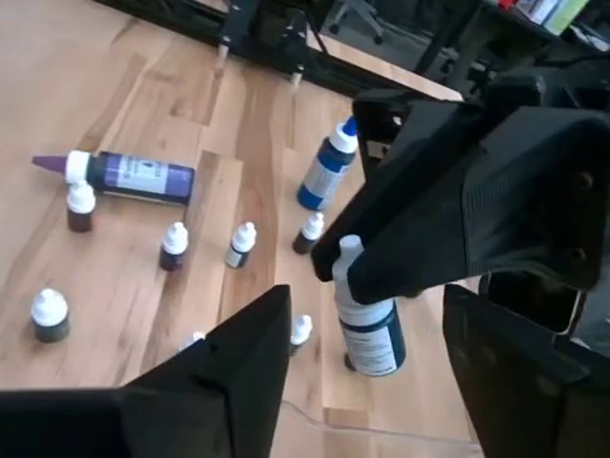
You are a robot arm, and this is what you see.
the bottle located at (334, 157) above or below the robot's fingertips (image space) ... above
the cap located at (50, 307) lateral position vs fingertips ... 7.1 in left
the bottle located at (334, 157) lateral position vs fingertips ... 0.4 in left
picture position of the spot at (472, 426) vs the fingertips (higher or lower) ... lower
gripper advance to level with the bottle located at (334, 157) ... 11.8 in
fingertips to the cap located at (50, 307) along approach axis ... 4.6 in
